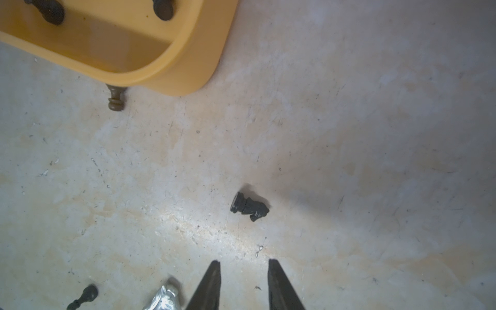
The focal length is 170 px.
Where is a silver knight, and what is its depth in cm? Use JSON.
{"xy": [162, 299], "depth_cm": 16.6}
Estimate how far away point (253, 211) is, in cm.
14.6
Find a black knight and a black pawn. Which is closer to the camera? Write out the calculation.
Black knight: at (249, 205), depth ≈ 14.5 cm
Black pawn: at (83, 296), depth ≈ 18.6 cm
Depths: 14.5 < 18.6
Answer: black knight
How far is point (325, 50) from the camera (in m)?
0.136
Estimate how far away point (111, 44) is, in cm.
16.5
